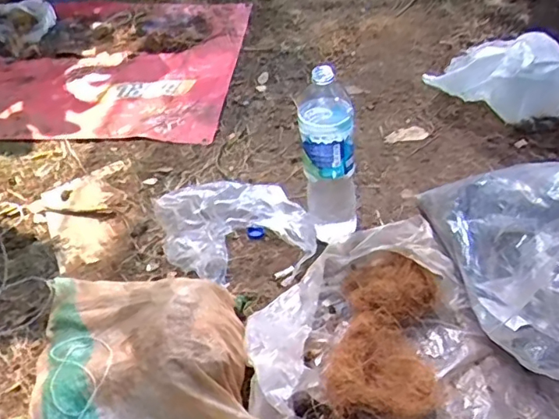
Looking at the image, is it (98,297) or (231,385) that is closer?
(231,385)

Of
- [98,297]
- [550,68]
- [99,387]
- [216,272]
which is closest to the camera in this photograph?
[99,387]

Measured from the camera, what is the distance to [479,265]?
78.4 centimetres

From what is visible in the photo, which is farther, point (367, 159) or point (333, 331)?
point (367, 159)

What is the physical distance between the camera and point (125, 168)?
115.6cm

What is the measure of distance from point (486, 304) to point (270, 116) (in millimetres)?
694

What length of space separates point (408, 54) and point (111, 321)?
1.086 meters

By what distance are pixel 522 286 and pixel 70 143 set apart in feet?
3.223

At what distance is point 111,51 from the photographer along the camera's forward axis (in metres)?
1.611

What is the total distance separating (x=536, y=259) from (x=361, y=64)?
0.900m

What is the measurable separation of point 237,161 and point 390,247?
1.530ft

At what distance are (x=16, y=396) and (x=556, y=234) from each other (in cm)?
75.2

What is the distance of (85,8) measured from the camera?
6.018ft

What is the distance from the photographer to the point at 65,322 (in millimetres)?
794

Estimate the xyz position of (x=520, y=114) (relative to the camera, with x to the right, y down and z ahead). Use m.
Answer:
(0.492, -0.195, 1.128)

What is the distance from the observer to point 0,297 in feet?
2.998

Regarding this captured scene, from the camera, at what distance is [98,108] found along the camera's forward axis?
1.350 m

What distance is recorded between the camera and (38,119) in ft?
4.418

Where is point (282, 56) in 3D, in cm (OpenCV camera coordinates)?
(0.9, -42.9, 154.5)

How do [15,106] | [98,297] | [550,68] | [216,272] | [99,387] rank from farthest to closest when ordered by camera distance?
[15,106], [550,68], [216,272], [98,297], [99,387]

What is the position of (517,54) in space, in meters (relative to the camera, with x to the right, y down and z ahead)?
(0.484, -0.315, 1.125)

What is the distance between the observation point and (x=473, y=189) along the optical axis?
0.837 m

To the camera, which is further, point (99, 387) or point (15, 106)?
point (15, 106)
